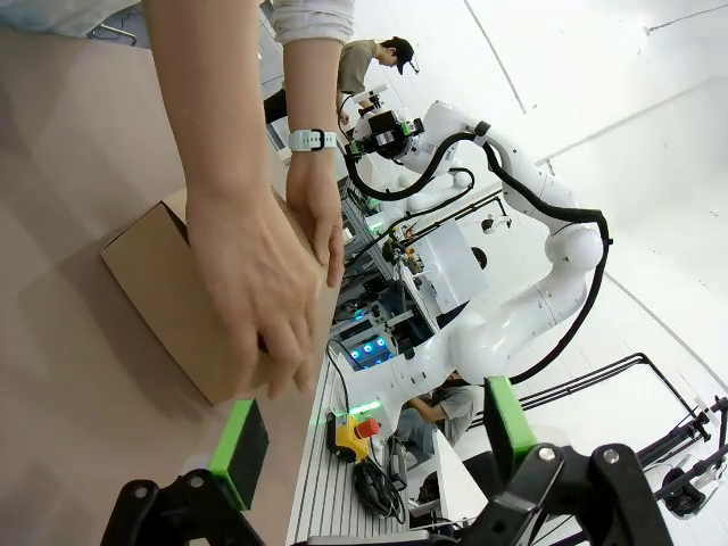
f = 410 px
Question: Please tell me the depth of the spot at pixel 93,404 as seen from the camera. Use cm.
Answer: approximately 23.9 centimeters

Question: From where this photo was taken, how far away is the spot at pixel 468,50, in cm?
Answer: approximately 346.8 centimeters

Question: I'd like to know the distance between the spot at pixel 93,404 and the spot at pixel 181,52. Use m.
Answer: approximately 0.245 meters

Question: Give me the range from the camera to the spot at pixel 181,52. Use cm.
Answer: approximately 21.1 centimeters

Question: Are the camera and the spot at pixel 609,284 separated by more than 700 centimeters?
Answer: no

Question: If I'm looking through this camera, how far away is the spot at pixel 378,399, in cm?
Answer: approximately 93.3 centimeters

